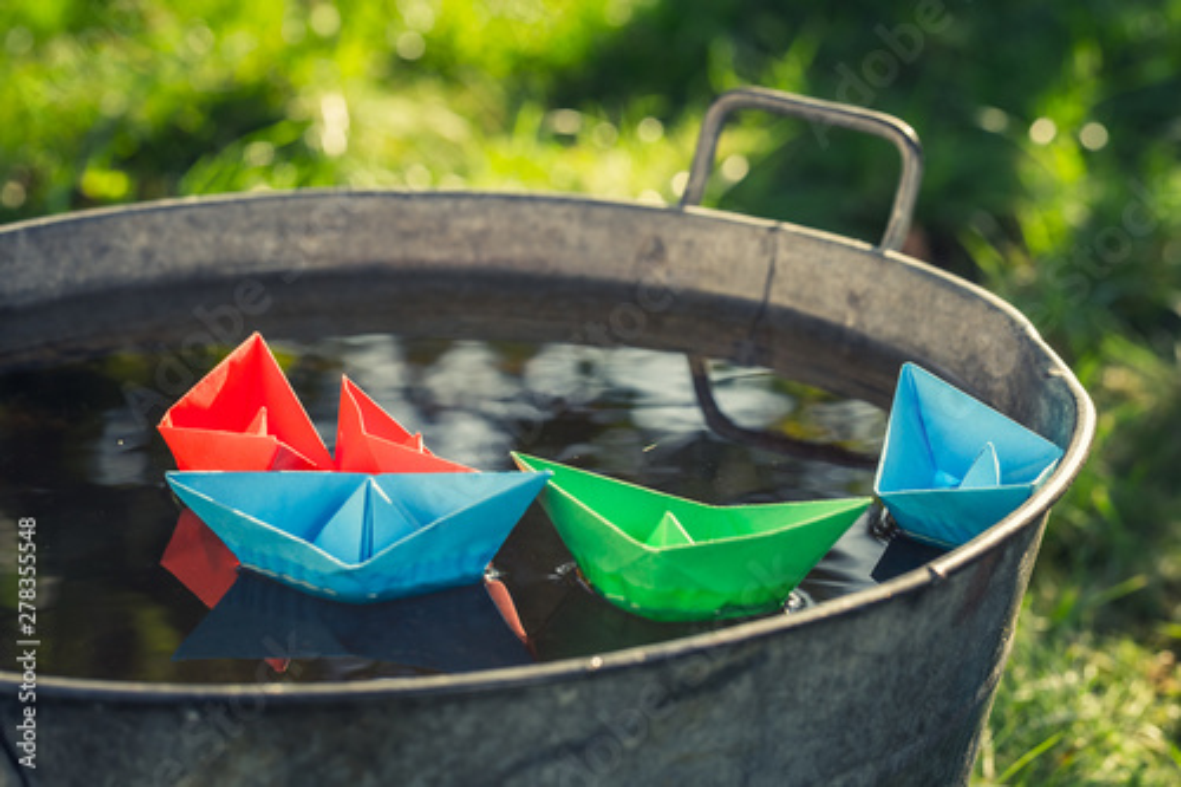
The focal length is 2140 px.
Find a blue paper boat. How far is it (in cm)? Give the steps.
Location: (362, 528)
Edge pixels: (178, 495), (509, 532)
Size in pixels = √((509 − 178)² + (532 − 495)²) = 333 px
Physical size ≈ 13.4 cm
Distance = focal length × physical size ÷ size in pixels = 2140 × 13.4 ÷ 333 = 86.1 cm
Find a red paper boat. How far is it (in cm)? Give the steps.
Location: (282, 426)
Edge pixels: (168, 410), (471, 469)
Size in pixels = √((471 − 168)² + (469 − 410)²) = 309 px
Physical size ≈ 13.6 cm
Distance = focal length × physical size ÷ size in pixels = 2140 × 13.6 ÷ 309 = 94.2 cm
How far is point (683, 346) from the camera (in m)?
1.144
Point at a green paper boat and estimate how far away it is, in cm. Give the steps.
Location: (688, 544)
Edge pixels: (556, 525), (816, 563)
Size in pixels = √((816 − 556)² + (563 − 525)²) = 263 px
Physical size ≈ 10.6 cm
Distance = focal length × physical size ÷ size in pixels = 2140 × 10.6 ÷ 263 = 86.3 cm
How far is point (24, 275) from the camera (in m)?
1.142
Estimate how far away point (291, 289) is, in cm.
119.7
